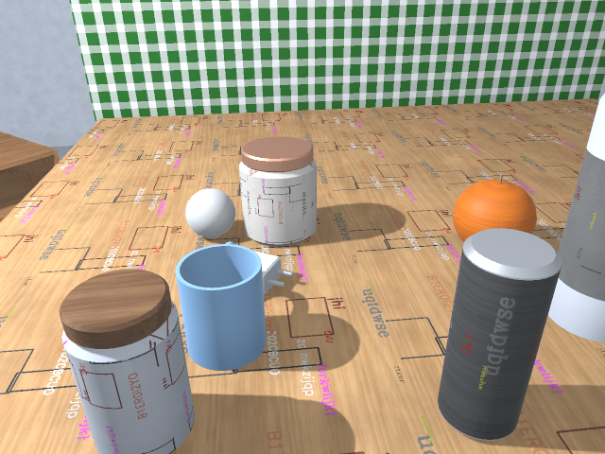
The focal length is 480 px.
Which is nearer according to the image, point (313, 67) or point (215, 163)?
point (215, 163)

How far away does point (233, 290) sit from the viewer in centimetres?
34.6

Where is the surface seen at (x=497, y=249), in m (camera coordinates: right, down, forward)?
(0.111, 0.013, 0.275)

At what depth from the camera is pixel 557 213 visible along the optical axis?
0.61 meters

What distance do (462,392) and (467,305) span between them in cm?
6.3

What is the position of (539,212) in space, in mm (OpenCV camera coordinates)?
(300, -19, 614)

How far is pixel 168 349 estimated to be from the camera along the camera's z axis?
280 mm

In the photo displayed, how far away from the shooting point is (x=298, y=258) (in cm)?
52.3

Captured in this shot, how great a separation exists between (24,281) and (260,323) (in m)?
0.27

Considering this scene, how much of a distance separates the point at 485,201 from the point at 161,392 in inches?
14.08

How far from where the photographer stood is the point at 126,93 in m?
1.02

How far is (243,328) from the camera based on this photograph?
0.37 meters

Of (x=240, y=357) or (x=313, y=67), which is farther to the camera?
(x=313, y=67)

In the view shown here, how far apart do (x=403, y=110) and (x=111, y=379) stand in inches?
36.57

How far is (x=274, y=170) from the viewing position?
50.2 centimetres

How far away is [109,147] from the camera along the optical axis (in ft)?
2.84

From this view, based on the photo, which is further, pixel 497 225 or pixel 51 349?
pixel 497 225
